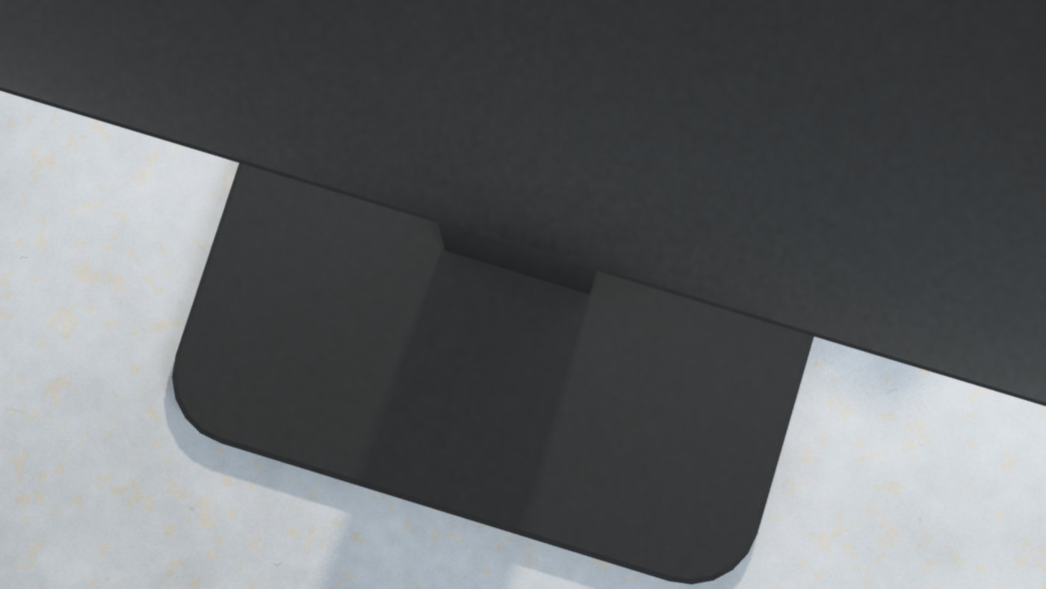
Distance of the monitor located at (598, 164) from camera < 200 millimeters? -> No
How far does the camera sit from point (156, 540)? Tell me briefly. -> Depth: 694 millimeters.
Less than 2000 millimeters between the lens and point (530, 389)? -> Yes
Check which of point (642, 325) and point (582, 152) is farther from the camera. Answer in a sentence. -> The farther one is point (642, 325).
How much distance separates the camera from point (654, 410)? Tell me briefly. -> About 690 millimeters from the camera.
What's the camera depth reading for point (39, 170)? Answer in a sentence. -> The camera is 712 millimeters from point (39, 170).
